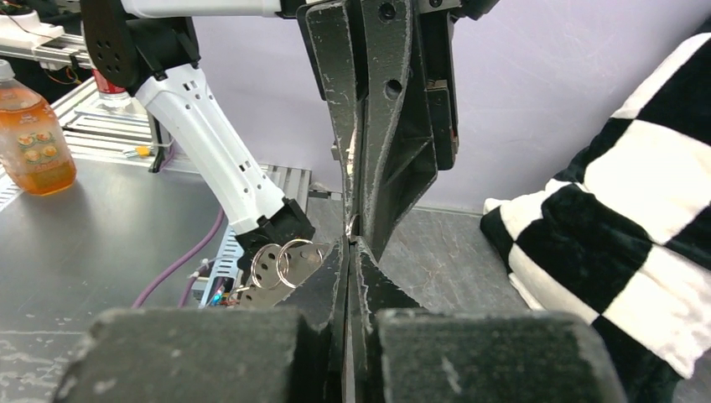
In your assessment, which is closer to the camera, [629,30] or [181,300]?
[181,300]

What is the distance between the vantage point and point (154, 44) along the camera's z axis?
14.31 inches

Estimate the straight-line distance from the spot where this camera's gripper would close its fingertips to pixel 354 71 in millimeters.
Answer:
80

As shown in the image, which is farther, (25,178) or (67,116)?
(67,116)

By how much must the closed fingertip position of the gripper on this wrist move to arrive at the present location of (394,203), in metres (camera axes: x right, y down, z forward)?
(0.023, -0.016, 0.037)

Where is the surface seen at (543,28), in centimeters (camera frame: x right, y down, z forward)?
(31.9, -29.3, 60.4)

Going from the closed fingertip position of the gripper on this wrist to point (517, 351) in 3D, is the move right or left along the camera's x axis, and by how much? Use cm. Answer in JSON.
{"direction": "right", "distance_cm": 1.6}

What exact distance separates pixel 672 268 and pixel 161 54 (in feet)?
2.163

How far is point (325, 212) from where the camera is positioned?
0.694 metres

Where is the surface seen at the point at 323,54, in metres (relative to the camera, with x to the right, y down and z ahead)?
(-0.014, -0.070, 0.171)

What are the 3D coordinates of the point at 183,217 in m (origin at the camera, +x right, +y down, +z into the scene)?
(-0.289, 0.026, 0.612)

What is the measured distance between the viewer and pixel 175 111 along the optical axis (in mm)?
383

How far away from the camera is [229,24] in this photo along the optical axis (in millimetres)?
593

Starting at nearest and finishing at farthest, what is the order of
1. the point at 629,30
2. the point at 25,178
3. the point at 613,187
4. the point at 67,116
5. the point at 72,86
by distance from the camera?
the point at 613,187 → the point at 25,178 → the point at 629,30 → the point at 67,116 → the point at 72,86

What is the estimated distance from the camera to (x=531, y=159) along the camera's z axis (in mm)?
772

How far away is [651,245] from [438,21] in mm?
483

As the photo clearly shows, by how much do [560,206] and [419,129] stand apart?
454mm

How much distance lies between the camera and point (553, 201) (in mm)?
563

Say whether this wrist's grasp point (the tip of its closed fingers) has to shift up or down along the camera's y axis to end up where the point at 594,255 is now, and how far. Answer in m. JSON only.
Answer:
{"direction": "down", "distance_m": 0.058}

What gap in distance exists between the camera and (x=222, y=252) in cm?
57.0

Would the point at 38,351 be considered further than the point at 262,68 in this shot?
No

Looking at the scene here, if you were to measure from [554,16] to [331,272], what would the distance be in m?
0.679

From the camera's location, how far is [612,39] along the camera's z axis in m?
0.619

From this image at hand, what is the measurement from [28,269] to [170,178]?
25.7 centimetres

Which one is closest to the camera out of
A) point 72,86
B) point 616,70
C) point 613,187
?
point 613,187

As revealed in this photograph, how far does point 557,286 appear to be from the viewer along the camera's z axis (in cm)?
53.3

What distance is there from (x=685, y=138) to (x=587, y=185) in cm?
12.6
